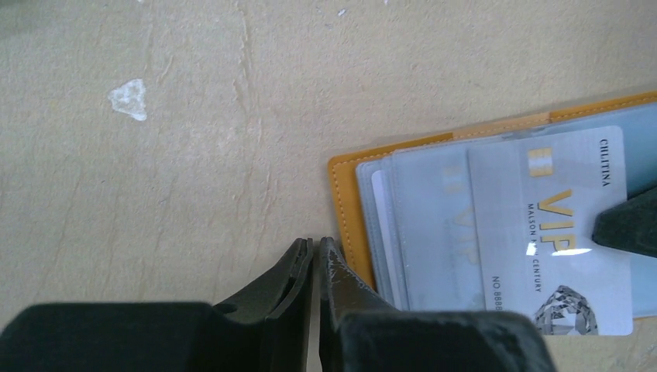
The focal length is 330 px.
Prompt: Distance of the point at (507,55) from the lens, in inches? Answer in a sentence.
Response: The camera sees the point at (507,55) at a depth of 5.8in.

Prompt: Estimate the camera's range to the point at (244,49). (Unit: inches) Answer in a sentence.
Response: The point at (244,49) is at a depth of 5.6in.

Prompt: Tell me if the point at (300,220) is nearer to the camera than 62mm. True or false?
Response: False

